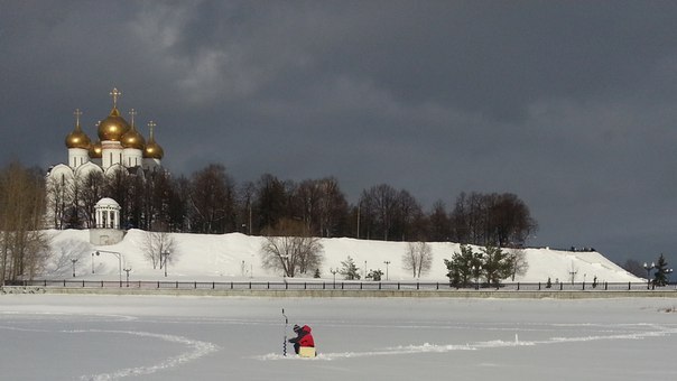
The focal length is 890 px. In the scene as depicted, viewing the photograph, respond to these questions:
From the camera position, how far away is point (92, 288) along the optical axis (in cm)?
5591

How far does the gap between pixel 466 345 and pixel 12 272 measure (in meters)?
45.1

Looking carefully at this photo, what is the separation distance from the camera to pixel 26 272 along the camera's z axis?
210 feet

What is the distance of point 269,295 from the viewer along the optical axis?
5481 cm

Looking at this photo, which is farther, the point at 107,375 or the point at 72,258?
the point at 72,258

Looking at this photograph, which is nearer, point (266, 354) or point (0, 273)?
point (266, 354)

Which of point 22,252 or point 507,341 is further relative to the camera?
point 22,252

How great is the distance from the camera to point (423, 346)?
26078 mm

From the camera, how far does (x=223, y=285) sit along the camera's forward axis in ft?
203

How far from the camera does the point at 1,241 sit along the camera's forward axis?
62.6 m

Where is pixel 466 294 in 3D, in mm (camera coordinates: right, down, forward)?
(8066, 6516, 55625)

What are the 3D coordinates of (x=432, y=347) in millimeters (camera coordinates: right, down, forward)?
(2725, 4585, 25766)

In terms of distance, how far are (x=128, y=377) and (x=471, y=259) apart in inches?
1804

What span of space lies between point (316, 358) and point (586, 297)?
36549 mm

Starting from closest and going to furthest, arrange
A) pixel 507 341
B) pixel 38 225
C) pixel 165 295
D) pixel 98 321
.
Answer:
pixel 507 341
pixel 98 321
pixel 165 295
pixel 38 225

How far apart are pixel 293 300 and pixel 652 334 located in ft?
86.3

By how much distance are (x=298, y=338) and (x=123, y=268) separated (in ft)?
184

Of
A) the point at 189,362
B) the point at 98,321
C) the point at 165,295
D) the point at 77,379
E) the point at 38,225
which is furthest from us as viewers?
the point at 38,225

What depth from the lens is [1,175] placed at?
69.8 m

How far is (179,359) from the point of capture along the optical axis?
74.5ft

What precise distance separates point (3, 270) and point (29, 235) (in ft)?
12.7

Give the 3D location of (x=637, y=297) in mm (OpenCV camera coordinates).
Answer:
(19069, 6833, 56500)

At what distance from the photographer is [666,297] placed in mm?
56719
